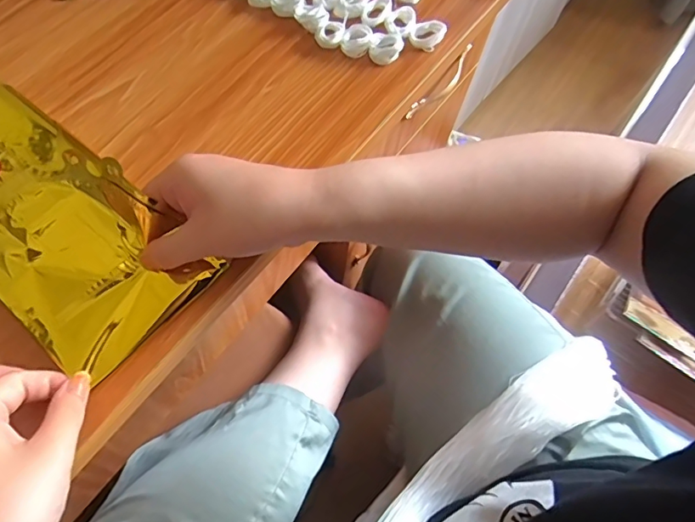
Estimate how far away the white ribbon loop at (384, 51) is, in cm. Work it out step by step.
Opposite edges: (368, 49), (402, 49)
Actual size ≈ 3.1 cm
Apparent size = 402 − 368 = 34 px
Focal length ≈ 500 px
Distance from the camera = focal length × actual size / apparent size = 500 × 3.1 / 34 = 45.6 cm
